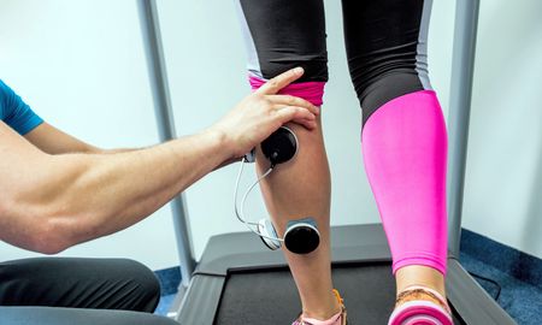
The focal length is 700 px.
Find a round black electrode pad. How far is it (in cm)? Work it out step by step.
Position in the image: (280, 146)
Opposite edges: (267, 158), (293, 133)
Apparent size = sqrt((293 - 267)^2 + (158 - 133)^2) = 36 px
Actual size: about 6.8 cm
Distance = focal length * actual size / apparent size = 700 * 6.8 / 36 = 132.2 cm
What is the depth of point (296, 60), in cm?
132.3
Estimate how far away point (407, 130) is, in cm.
122.2
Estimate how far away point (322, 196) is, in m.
1.395
